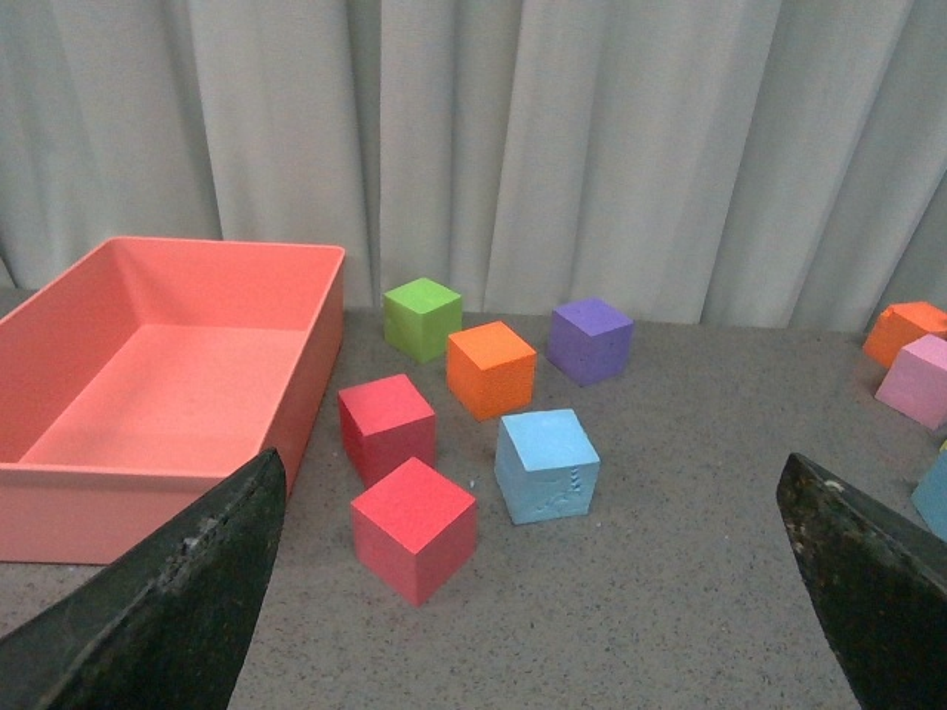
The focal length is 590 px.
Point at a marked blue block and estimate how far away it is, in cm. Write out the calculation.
Location: (546, 468)
Edge pixels: (540, 412), (554, 519)
Apparent span = √((554 − 540)² + (519 − 412)²) = 108 px
True span ≈ 8.3 cm
Depth = focal length × true span / apparent span = 590 × 8.3 / 108 = 45.3 cm
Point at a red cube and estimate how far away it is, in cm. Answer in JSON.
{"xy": [415, 527], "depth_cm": 37.1}
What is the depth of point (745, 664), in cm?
36.6
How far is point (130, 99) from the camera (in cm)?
58.9
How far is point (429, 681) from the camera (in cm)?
34.7
